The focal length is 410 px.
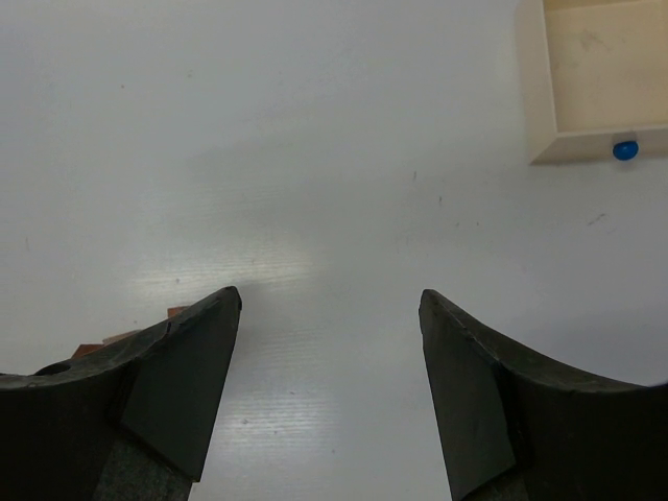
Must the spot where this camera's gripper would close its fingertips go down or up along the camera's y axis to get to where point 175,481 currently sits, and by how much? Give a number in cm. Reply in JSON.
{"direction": "down", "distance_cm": 3.7}

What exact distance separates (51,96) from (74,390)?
22.02 inches

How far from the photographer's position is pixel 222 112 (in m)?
0.45

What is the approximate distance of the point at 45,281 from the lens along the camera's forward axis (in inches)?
17.86

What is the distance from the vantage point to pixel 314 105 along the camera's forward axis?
0.44m

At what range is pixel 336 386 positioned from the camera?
405 mm

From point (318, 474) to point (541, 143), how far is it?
37.9 centimetres

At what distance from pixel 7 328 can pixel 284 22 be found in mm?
461

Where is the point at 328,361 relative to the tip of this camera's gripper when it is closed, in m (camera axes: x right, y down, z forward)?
(-0.009, 0.094, 0.259)

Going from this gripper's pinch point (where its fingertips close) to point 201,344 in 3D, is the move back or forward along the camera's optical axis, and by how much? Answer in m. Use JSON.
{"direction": "back", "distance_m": 0.037}

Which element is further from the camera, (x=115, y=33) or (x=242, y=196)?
(x=115, y=33)

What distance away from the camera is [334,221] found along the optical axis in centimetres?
42.5

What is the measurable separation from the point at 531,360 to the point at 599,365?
0.37 meters

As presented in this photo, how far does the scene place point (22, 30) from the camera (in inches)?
19.66

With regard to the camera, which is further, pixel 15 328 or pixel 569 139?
pixel 15 328

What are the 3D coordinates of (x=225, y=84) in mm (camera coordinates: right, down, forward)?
(-131, -185, 458)

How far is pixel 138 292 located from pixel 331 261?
212mm

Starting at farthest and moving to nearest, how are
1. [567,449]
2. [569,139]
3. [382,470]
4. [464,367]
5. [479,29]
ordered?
1. [479,29]
2. [382,470]
3. [569,139]
4. [464,367]
5. [567,449]

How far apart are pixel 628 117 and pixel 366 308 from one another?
32.3 cm

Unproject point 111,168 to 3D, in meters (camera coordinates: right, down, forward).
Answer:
(-0.262, -0.091, 0.461)

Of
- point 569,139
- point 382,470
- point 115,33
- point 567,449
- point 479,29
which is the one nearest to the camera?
point 567,449

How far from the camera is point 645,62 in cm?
40.9

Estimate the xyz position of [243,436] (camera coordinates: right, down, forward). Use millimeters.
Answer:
(-99, 189, 409)

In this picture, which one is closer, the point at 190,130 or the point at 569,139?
the point at 569,139

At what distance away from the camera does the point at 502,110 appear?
41.9cm

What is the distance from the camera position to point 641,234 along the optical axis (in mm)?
389

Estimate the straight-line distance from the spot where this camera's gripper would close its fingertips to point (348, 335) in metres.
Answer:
0.27
